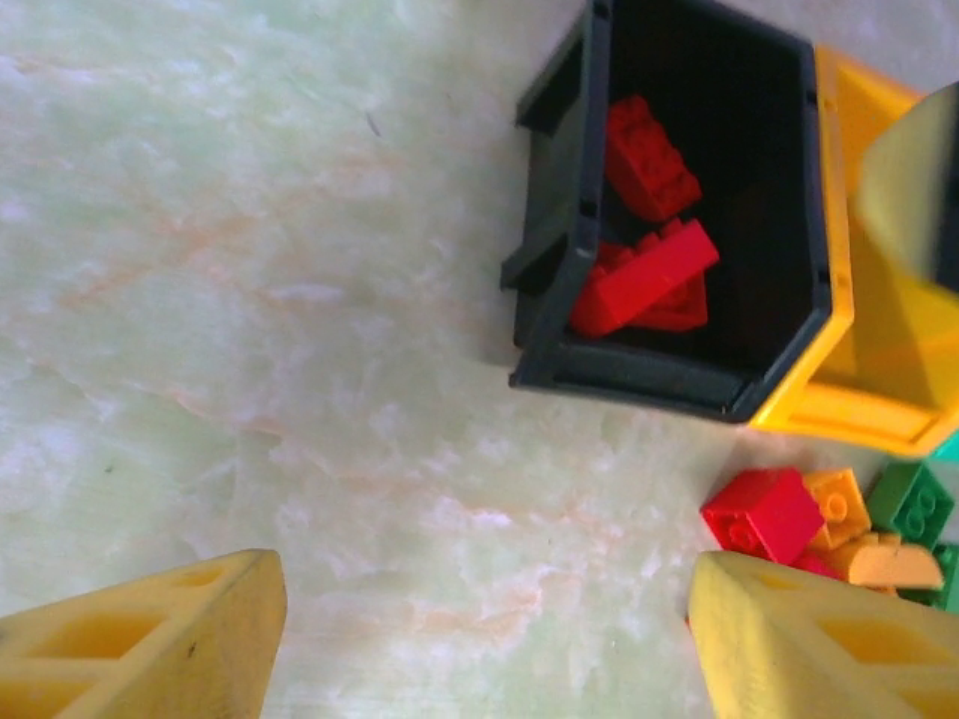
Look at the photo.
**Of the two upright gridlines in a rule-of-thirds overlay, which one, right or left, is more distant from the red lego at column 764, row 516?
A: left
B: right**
A

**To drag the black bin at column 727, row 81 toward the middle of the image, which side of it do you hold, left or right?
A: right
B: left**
B

